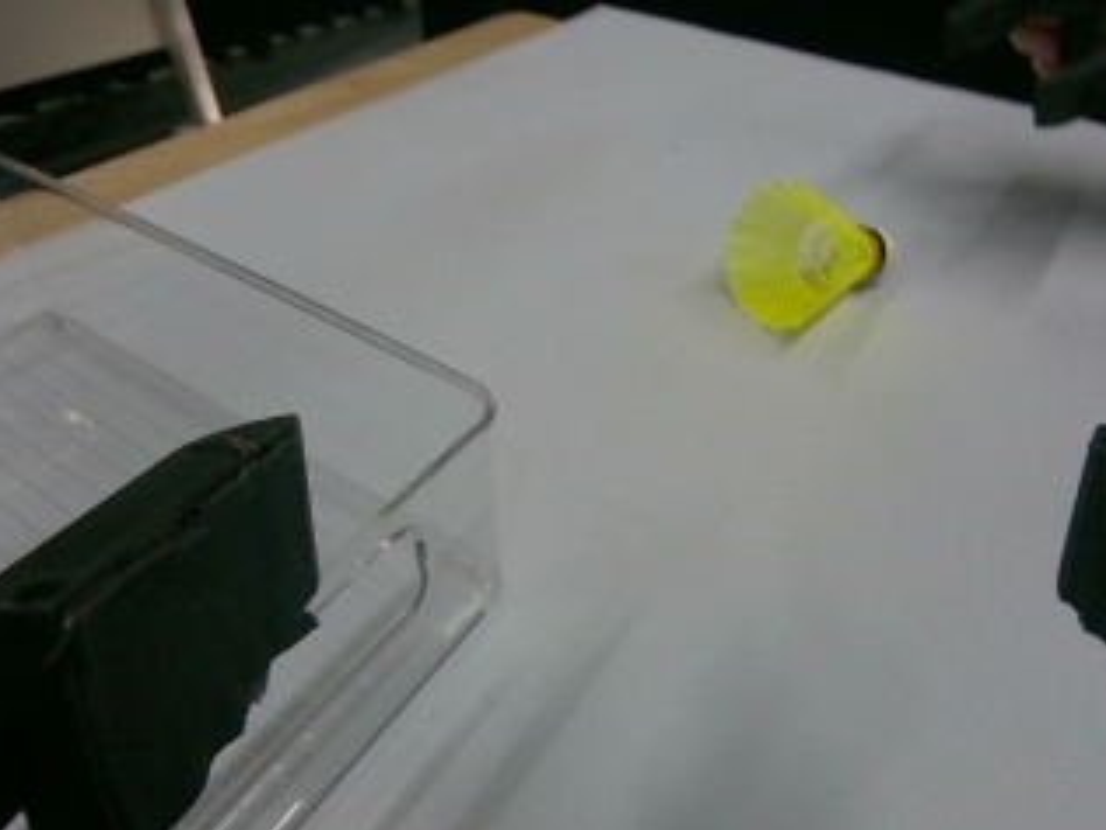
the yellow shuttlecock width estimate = 6.0 centimeters
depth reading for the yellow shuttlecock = 34.9 centimeters
